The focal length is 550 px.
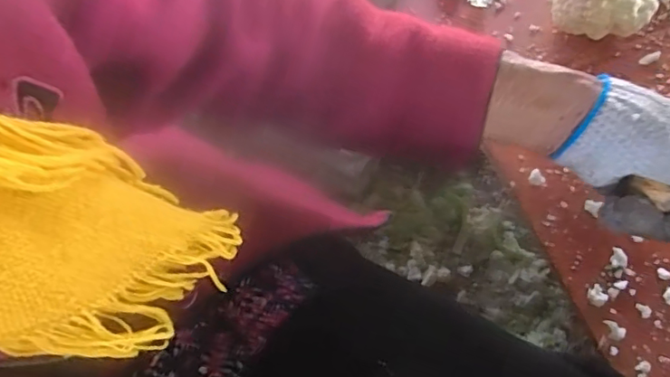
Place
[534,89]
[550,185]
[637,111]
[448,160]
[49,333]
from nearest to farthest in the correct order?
1. [49,333]
2. [637,111]
3. [534,89]
4. [448,160]
5. [550,185]

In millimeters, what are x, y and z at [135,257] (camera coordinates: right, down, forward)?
(-59, 21, 180)

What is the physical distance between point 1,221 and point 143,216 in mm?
51

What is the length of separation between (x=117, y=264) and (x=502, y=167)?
0.32m

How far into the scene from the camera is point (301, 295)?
32.6cm

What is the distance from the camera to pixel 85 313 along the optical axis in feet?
0.51

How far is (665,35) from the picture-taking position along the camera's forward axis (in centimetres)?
46.0

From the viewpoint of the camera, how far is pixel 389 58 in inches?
12.80

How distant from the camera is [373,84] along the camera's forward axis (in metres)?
0.33

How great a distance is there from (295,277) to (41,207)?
0.19 meters

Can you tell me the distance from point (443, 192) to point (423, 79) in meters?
0.46

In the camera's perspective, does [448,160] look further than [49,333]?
Yes

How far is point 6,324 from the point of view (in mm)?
141

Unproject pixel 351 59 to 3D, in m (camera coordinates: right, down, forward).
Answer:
(0.011, -0.076, 0.328)

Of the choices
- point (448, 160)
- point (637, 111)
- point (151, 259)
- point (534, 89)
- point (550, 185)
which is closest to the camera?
point (151, 259)

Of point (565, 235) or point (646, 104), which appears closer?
point (646, 104)

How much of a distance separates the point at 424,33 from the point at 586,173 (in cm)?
12.8

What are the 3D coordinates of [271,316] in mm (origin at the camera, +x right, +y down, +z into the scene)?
(-34, 73, 324)

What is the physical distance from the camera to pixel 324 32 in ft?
1.07

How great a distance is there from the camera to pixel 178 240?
0.663 feet

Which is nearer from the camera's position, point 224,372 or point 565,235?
point 224,372

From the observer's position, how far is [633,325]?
0.35 meters

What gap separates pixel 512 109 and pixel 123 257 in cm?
23.1
